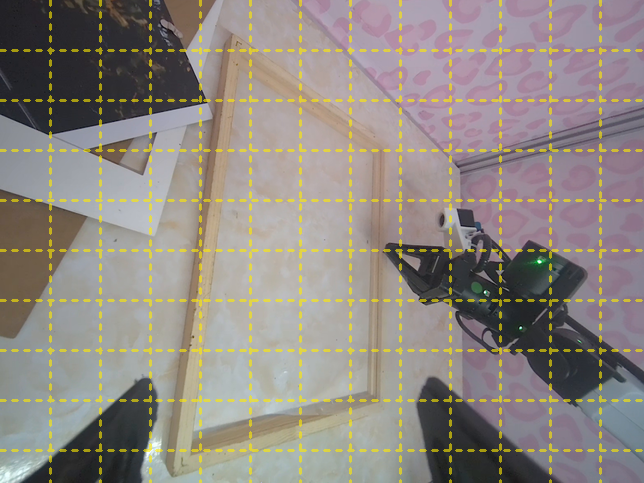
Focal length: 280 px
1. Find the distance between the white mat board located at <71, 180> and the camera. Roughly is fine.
Approx. 0.23 meters
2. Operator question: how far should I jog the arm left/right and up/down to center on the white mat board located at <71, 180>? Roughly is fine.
0.17 meters left, 0.02 meters up
